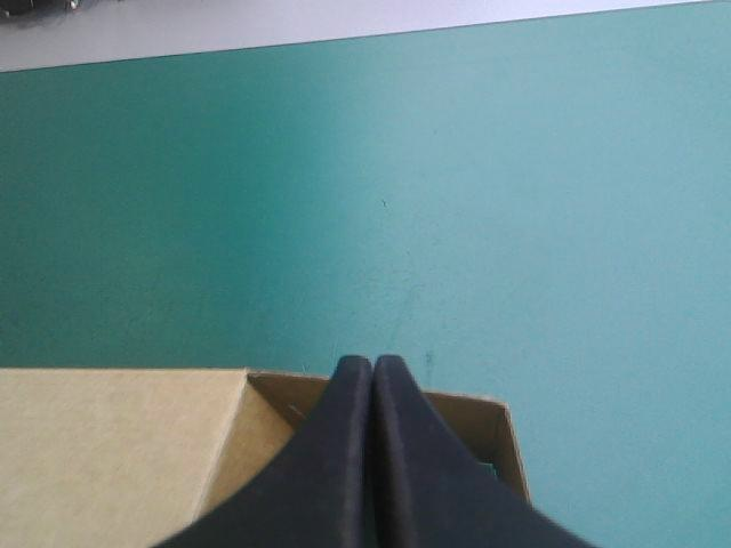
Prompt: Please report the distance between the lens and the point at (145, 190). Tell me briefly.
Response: Approximately 53.9 centimeters.

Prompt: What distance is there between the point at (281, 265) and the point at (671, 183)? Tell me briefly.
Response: It's about 31.9 centimeters.

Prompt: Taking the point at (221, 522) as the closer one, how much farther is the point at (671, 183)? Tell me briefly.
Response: 38.5 centimeters more distance.

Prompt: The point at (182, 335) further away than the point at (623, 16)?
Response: no

